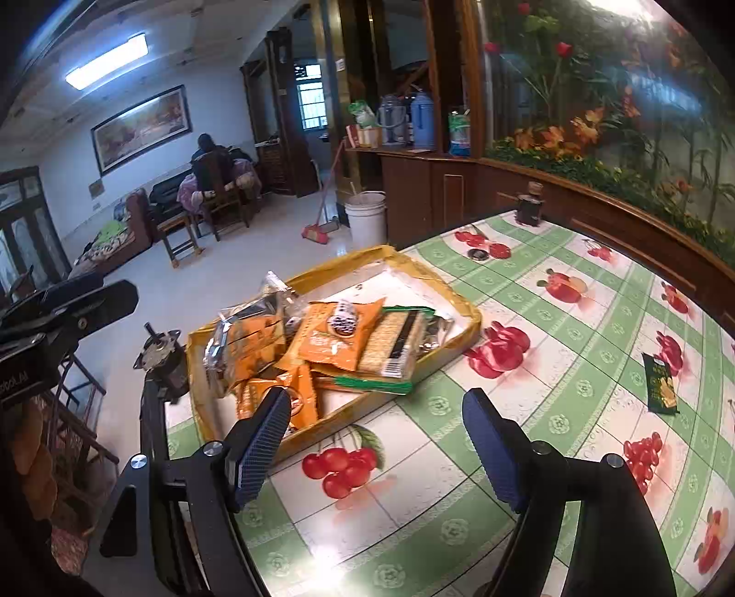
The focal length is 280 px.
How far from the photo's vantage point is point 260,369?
0.25 metres

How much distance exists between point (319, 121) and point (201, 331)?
226.12 inches

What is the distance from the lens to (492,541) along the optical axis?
14.5cm

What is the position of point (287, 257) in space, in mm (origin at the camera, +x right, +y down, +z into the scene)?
(-695, -467, 2143)

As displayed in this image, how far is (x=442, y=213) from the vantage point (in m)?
1.48

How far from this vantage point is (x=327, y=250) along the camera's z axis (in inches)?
84.42

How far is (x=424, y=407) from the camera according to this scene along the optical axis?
24.7 centimetres

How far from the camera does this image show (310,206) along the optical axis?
308.6 cm

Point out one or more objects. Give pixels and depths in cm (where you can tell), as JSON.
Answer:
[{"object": "small dark jar", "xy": [530, 206], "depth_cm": 50.4}, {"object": "dark green snack packet", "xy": [659, 385]}, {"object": "yellow tray", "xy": [464, 342], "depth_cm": 27.4}, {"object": "cracker pack", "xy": [394, 342], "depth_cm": 23.4}]

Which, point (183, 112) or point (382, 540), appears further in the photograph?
point (183, 112)

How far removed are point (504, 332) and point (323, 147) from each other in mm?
4506

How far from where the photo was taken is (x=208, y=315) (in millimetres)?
1679

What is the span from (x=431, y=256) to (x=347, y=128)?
70.69 inches

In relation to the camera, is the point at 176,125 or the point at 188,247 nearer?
the point at 188,247

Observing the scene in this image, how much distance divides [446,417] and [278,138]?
4289mm

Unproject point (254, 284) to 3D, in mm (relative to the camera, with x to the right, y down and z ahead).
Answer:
(-865, -231, 1894)

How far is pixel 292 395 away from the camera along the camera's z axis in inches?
9.51

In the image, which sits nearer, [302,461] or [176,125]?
[302,461]
